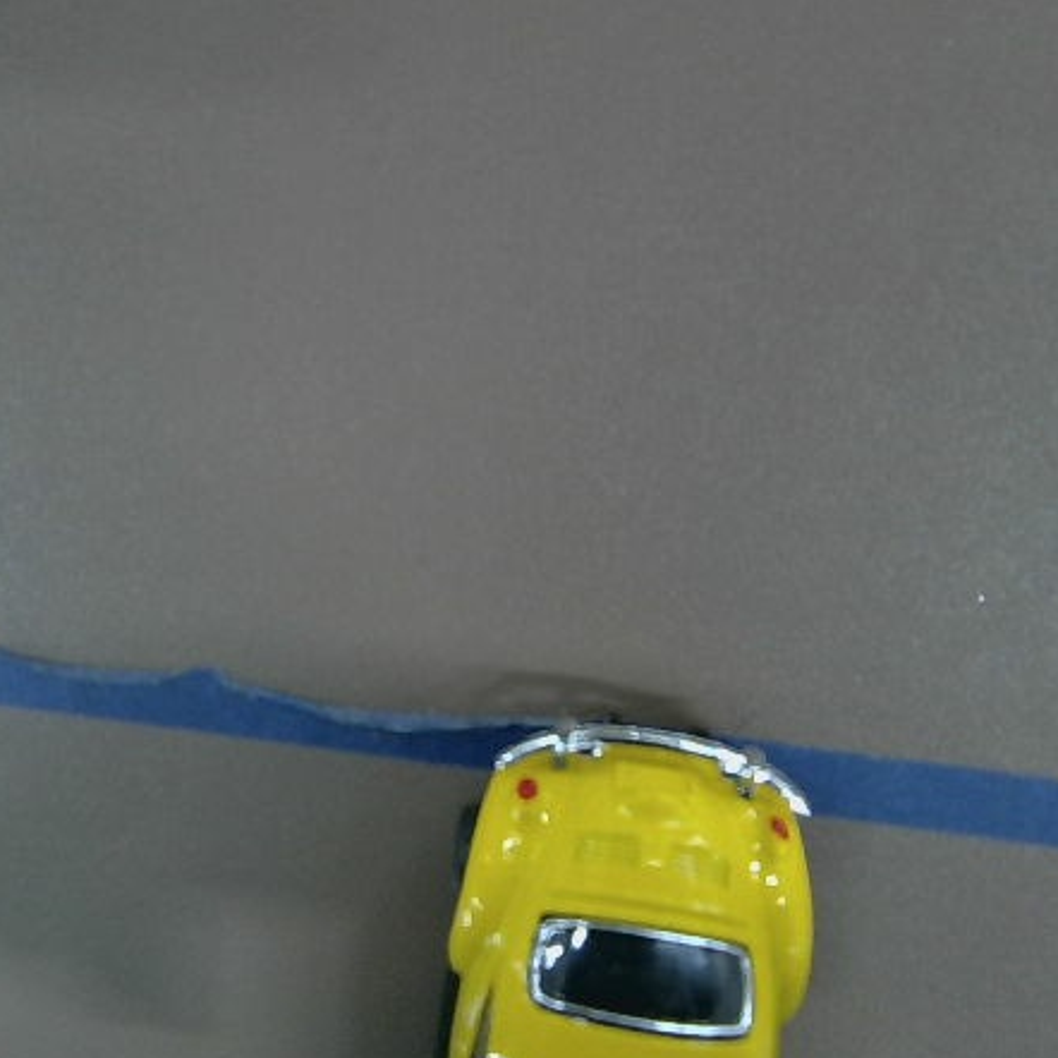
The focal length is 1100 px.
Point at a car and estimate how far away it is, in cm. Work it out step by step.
Pixel: (630, 939)
Edges: (455, 915), (812, 915)
Apparent span = 812 - 455 = 357 px
True span ≈ 4.5 cm
Distance = focal length · true span / apparent span = 1100 · 4.5 / 357 = 13.9 cm
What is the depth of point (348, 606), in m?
0.17
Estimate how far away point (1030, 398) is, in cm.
15.9
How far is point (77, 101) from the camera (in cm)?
16.7
